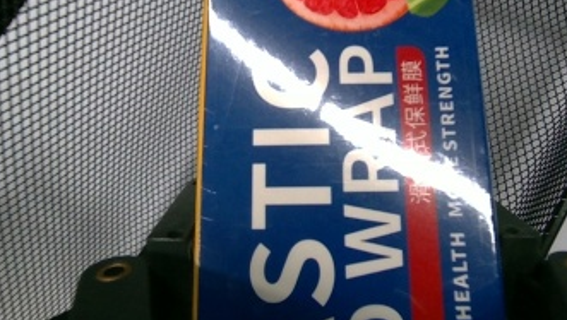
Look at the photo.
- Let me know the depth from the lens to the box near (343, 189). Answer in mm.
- The camera is 69 millimetres from the box near (343, 189).
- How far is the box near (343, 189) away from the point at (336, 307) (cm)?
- About 2.1 centimetres.
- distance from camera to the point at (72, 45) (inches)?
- 10.8 inches from the camera.
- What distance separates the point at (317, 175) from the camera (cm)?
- 7.0 centimetres.
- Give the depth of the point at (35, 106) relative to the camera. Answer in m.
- I'd say 0.274 metres.
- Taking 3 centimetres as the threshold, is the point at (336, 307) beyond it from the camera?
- Yes
